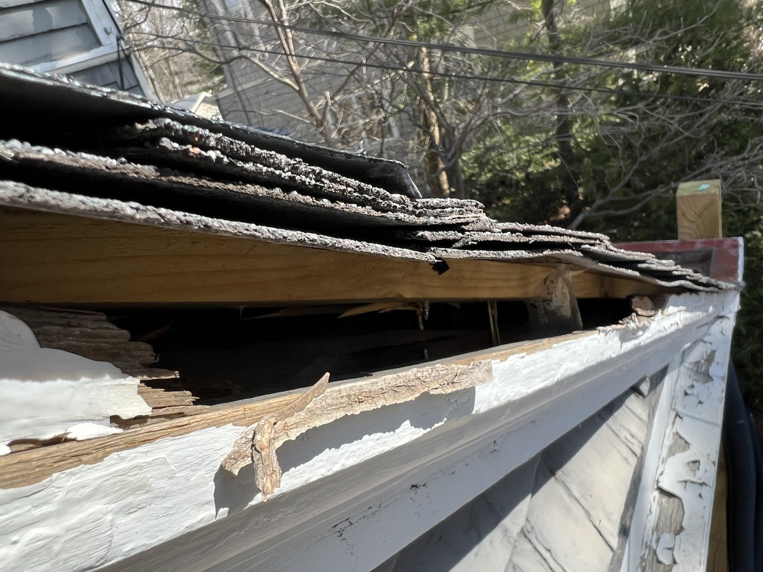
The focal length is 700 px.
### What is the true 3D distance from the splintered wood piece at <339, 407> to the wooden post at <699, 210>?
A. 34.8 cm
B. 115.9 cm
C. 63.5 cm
B.

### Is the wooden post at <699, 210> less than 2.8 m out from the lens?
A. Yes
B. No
A.

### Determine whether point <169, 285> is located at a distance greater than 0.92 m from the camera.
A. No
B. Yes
A.

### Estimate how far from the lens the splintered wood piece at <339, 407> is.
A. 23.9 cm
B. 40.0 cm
B.

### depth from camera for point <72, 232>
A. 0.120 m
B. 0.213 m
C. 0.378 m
C.

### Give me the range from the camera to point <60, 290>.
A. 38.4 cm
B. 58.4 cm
A.

